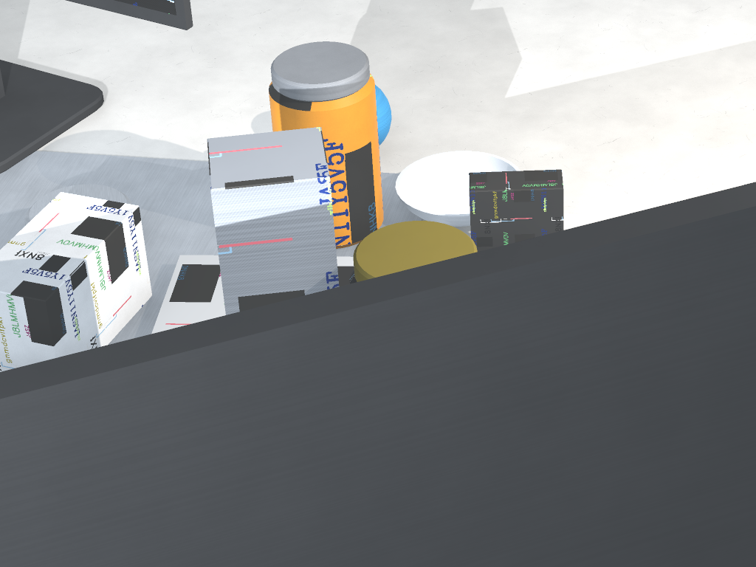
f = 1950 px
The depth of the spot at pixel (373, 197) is 1.5 metres.
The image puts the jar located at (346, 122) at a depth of 1.5 metres.
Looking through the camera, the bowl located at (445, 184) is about 1.6 metres away.
